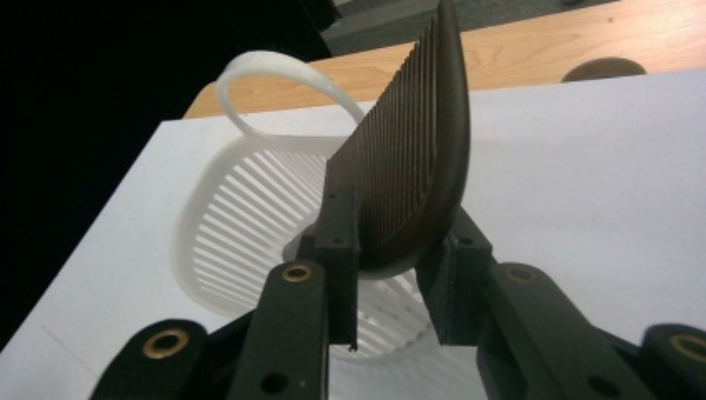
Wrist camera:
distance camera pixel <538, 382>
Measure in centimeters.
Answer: I'd say 5 cm.
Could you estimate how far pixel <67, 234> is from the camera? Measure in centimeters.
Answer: The camera is 100 cm from pixel <67, 234>.
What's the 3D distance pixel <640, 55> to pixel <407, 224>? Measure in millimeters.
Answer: Around 260 mm, point to point.
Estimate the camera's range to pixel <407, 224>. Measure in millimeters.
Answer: 80 mm from the camera.
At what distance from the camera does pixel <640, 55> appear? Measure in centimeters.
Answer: I'd estimate 24 cm.
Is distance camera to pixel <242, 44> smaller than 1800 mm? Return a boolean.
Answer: true
